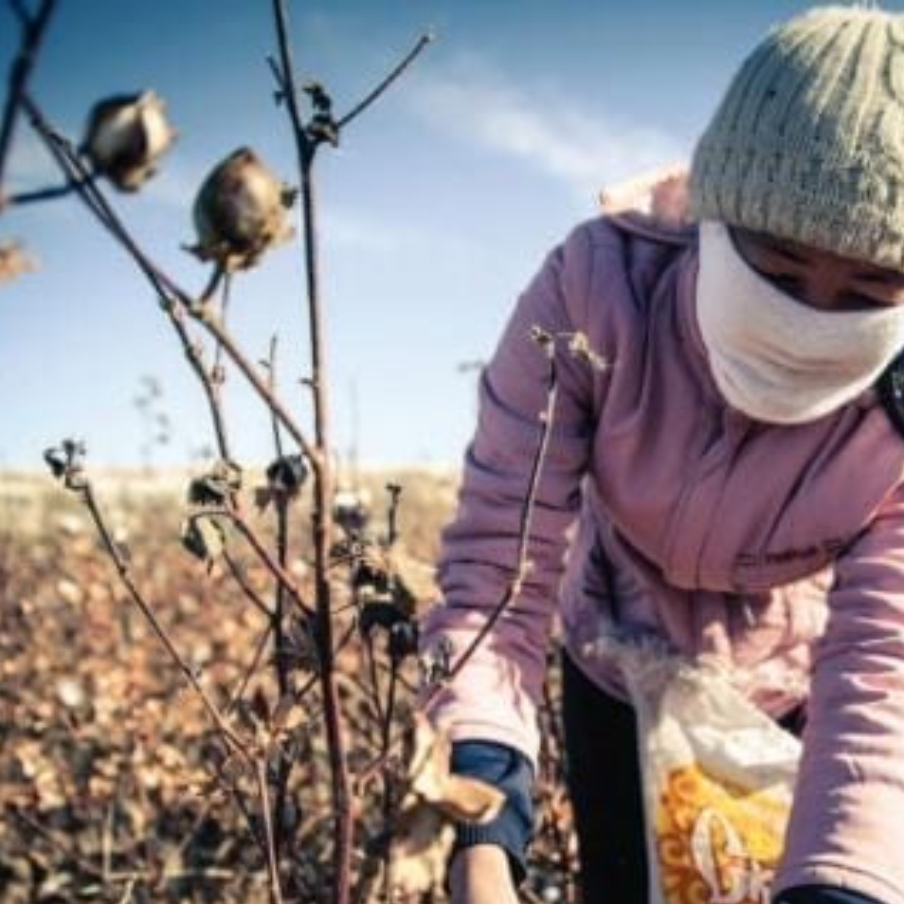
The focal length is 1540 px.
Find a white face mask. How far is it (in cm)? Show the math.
Position in the image: (788, 339)
Edge pixels: (695, 305), (882, 370)
Apparent size = sqrt((882 - 695)^2 + (370 - 305)^2) = 198 px
Actual size: about 13.8 cm
Distance = focal length * actual size / apparent size = 1540 * 13.8 / 198 = 107.3 cm
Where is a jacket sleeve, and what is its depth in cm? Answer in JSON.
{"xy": [888, 695], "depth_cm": 104.2}
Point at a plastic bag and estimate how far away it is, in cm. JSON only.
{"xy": [717, 845], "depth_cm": 116.2}
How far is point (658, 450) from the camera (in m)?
1.141
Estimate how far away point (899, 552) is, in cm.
109.7
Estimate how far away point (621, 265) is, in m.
1.149
